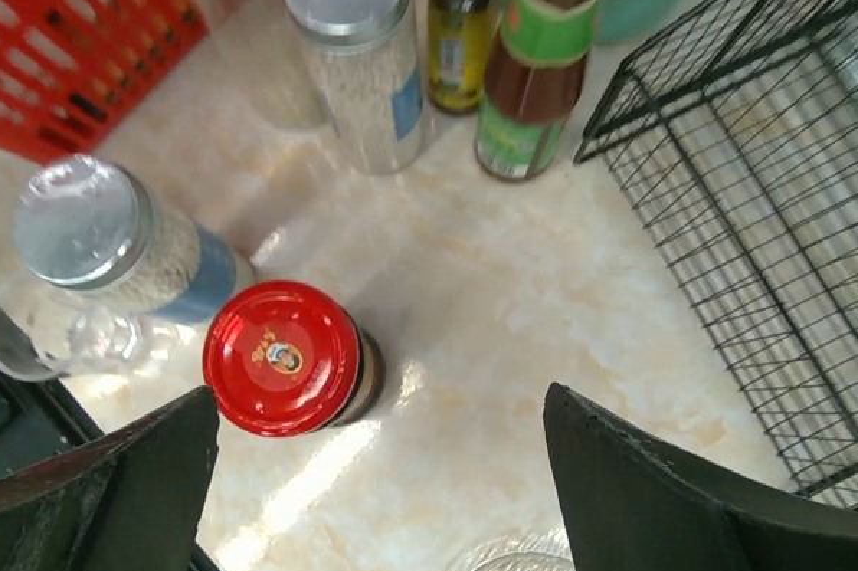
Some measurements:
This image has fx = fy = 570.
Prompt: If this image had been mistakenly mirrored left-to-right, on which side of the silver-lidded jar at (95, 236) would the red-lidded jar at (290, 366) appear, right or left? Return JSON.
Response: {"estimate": "left"}

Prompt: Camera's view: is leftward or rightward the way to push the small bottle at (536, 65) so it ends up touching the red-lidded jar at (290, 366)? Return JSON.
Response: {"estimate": "leftward"}

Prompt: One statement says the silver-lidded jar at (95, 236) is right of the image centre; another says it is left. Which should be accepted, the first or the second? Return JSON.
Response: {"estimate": "the second"}

